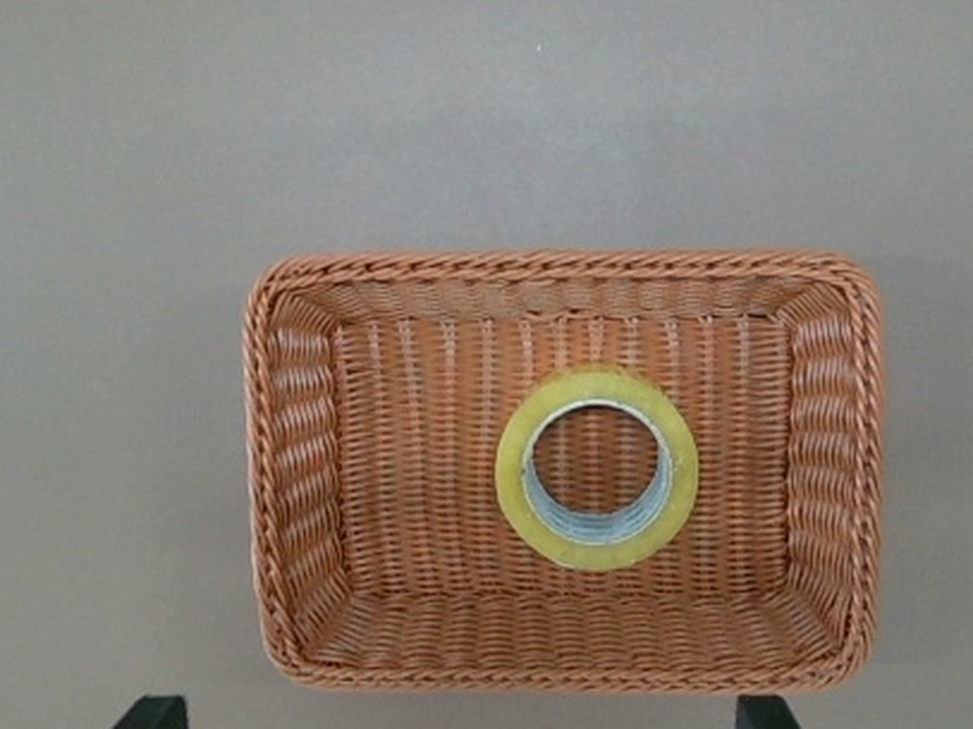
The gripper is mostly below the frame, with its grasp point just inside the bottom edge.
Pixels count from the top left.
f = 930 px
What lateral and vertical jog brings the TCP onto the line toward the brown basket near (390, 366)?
Go 7.0cm left and 2.7cm up.
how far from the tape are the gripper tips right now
The tape is 35.6cm away.
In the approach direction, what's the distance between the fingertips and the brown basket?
Approximately 39.5cm.
